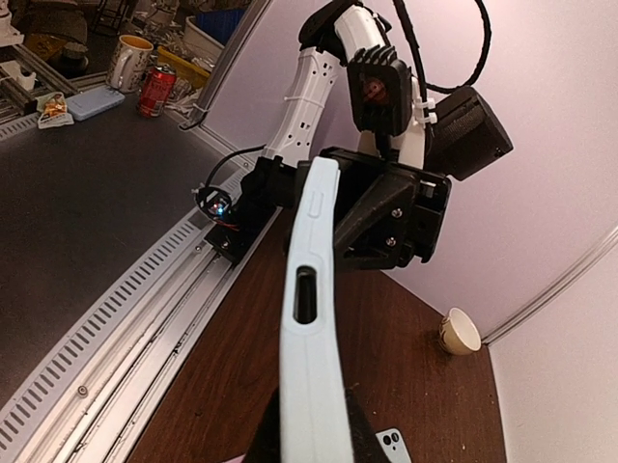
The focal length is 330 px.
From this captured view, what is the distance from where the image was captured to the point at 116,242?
0.40 metres

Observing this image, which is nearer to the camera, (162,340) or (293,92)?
(162,340)

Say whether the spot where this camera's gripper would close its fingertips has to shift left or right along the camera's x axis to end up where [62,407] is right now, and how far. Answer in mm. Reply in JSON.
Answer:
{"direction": "left", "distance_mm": 250}

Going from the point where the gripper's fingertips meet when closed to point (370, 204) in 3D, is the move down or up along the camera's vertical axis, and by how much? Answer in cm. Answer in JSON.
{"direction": "up", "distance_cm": 6.9}

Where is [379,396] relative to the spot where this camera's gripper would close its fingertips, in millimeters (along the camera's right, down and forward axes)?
(105, 219, 389)

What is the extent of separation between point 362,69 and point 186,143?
0.57 metres

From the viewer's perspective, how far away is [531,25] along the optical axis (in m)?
0.48

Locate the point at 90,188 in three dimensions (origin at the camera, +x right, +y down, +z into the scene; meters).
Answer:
(-0.343, -0.062, 0.421)

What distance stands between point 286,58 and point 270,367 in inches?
23.28

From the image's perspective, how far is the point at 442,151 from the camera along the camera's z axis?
0.828ft

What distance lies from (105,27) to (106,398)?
3.71 meters

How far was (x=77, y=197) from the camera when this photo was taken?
39.6 centimetres

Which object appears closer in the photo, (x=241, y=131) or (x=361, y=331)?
(x=361, y=331)

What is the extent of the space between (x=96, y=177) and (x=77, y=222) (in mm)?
104

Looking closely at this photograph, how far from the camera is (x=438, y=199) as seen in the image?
0.21 meters

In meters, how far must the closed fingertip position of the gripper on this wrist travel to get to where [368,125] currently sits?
0.18

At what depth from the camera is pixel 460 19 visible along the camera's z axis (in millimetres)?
520

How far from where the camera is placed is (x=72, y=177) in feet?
1.35

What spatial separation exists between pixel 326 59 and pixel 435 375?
62.5cm

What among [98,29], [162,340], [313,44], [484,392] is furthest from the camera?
[98,29]

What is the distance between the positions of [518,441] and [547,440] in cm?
7.9

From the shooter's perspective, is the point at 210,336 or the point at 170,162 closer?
the point at 210,336

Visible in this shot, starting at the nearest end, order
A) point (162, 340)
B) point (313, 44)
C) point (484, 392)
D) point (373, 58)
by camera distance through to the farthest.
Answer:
point (373, 58) → point (162, 340) → point (313, 44) → point (484, 392)

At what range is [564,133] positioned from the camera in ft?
1.87

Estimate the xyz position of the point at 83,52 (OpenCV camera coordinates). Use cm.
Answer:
(-109.3, -83.8, 113.1)

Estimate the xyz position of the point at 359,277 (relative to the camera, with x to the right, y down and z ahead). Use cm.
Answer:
(9.8, 10.3, 69.3)

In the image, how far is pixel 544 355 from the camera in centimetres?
65.7
